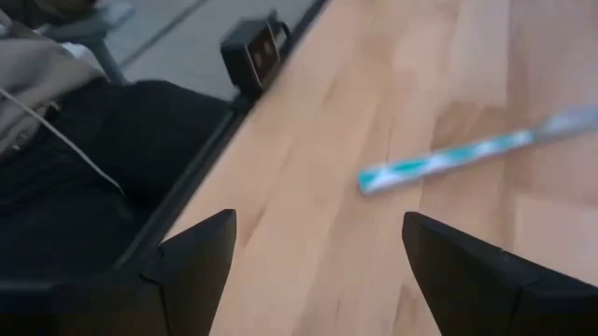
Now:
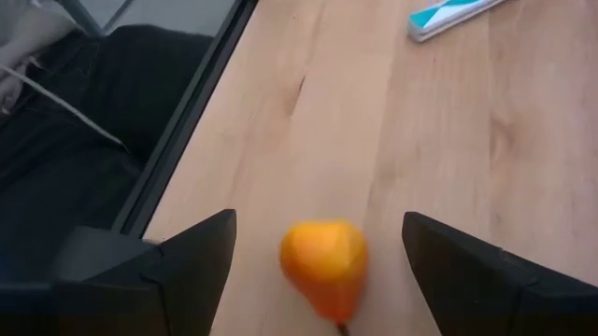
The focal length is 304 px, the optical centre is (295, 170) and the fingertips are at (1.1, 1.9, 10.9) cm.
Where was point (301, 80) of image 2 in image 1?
[263, 209]
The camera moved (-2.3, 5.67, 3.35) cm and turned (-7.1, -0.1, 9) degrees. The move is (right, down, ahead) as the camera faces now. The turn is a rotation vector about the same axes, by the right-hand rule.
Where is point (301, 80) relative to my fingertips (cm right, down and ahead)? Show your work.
Match in image 1: (263, 209)
Lens distortion: small
Corrected for the turn = (263, 209) rotated by (7.1, 0.1, -9) degrees = (267, 176)
Shift in y = 176 - 80 = 96 px
Pixels from centre = 176 - 170 = 6 px
Depth = (focal length * move down - pixels from centre * move ahead) / shift = (304 * 5.67 - 6 * 3.35) / 96 = (1723.68 - 20.1) / 96 = 1703.58 / 96 = 17.7 cm
Right of the camera = (x - centre x) * depth / focal length = (301 - 295) * 17.7 / 304 = 0.3 cm
Down from the camera = (y - centre y) * depth / focal length = (80 - 170) * 17.7 / 304 = -5.2 cm
Offset = (right, down, depth) - fingertips = (0.3, -5.2, 17.7) - (1.1, 1.9, 10.9) = (-0.8, -7.1, 6.8) cm
Between the fingers? no
